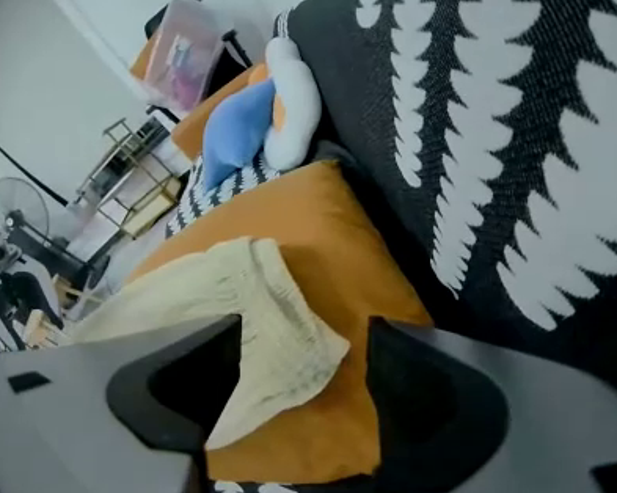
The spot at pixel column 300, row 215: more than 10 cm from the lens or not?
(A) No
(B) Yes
(B)
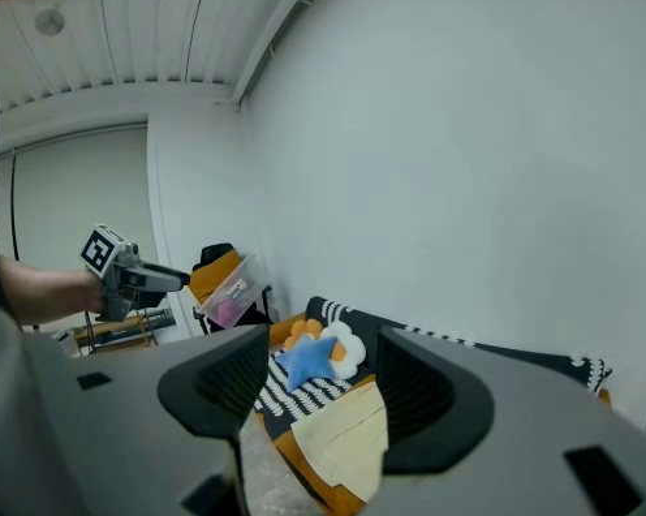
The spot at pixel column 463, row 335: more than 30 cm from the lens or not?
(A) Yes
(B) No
(A)
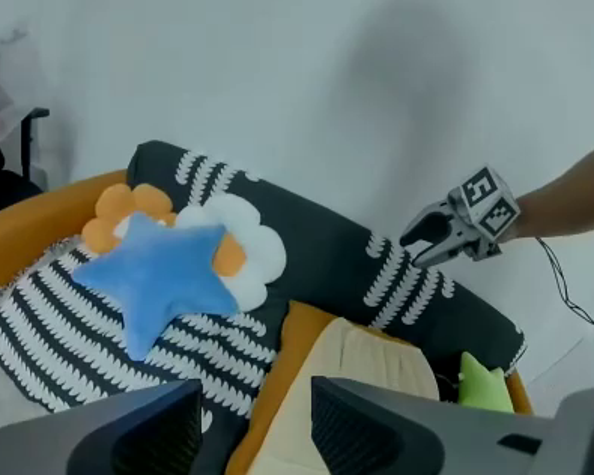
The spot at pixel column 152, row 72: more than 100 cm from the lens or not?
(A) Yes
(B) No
(B)
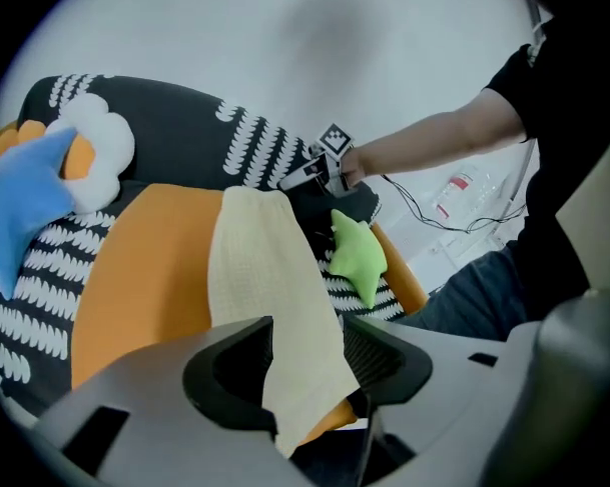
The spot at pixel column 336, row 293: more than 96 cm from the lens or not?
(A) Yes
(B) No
(B)
